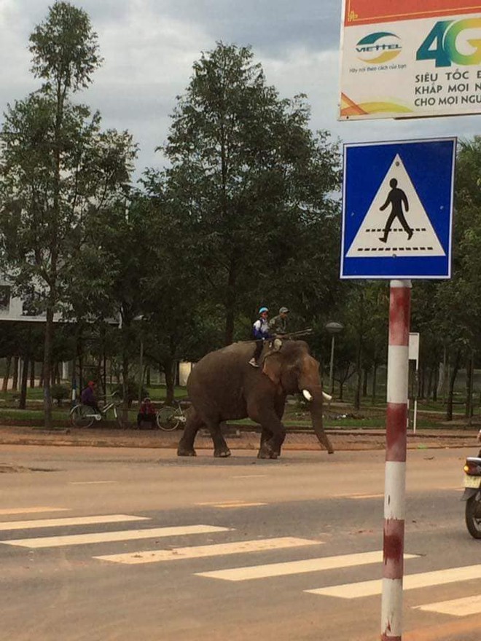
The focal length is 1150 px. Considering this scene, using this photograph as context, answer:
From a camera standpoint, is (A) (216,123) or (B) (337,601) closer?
(B) (337,601)

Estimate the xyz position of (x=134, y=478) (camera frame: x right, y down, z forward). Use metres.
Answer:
(-1.69, 2.51, 18.20)

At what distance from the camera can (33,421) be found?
119 feet

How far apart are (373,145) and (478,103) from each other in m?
0.58

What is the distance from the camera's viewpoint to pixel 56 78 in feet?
107

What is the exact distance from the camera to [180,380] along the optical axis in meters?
75.4

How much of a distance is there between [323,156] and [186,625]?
27.5 meters

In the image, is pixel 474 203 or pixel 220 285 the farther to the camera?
pixel 474 203

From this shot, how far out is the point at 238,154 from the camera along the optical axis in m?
33.4

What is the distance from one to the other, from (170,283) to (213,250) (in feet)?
5.55

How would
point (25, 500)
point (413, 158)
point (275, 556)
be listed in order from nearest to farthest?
point (413, 158) < point (275, 556) < point (25, 500)

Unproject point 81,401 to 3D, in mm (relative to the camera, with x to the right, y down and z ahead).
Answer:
(-4909, 2517, 35469)

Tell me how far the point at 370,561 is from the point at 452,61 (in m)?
6.15

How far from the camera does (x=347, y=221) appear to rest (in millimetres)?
5898

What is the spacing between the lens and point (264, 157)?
111 feet

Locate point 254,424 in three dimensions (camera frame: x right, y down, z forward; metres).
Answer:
(0.51, 3.75, 41.31)

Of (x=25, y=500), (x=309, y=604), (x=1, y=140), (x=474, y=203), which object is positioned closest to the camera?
(x=309, y=604)

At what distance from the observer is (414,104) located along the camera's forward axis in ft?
18.8

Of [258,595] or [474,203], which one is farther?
[474,203]

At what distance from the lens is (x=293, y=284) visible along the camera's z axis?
3266 cm

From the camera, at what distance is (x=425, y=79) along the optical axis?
5703mm

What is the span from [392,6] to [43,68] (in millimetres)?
28036

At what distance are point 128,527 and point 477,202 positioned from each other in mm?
36581
